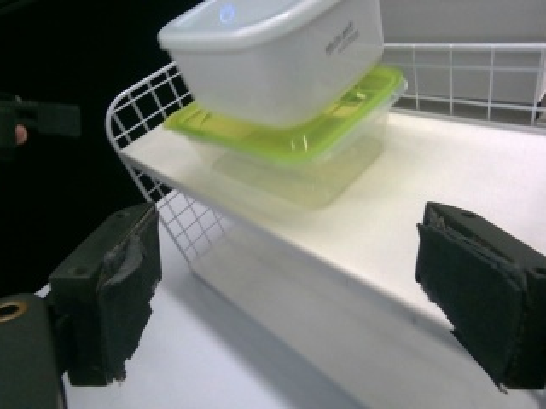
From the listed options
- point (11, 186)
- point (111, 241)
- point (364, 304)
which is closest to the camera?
point (111, 241)

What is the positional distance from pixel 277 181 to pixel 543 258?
18.7cm

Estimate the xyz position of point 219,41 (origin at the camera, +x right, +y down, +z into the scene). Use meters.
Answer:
(-0.029, -0.087, 0.197)

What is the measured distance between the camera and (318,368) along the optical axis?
0.35 meters

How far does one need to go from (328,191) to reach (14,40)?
958mm

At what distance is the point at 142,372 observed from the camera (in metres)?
0.42

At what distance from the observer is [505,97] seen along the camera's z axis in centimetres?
155.0

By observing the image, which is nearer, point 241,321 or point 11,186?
point 241,321

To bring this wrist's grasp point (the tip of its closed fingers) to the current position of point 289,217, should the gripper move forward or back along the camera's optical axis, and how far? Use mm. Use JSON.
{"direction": "forward", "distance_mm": 123}

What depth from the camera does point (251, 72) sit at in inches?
7.87

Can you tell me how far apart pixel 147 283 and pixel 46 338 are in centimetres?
3.0

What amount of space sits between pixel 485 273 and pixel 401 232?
0.13 meters

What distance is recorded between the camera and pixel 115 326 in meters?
0.07

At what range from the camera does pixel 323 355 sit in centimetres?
36.1

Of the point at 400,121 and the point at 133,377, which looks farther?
the point at 133,377

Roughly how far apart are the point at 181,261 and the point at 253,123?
13.96 inches

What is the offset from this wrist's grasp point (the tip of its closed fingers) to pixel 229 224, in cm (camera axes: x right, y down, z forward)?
(-7.0, 2.3, 44.5)

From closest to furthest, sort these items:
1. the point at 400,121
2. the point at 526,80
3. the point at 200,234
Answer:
the point at 400,121
the point at 200,234
the point at 526,80

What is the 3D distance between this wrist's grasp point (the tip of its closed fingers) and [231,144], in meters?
0.13

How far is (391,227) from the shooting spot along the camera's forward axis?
209mm

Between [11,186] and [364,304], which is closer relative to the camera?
[364,304]

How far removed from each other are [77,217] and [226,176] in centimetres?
92.5

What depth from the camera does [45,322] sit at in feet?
0.20

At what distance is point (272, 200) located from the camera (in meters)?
0.25

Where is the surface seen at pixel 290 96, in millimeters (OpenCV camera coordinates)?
(10, -60, 205)

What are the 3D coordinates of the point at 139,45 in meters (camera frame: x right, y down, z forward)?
(-0.389, -0.464, 1.055)

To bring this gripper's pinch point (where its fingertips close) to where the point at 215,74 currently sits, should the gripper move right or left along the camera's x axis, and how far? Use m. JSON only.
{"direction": "left", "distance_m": 0.039}
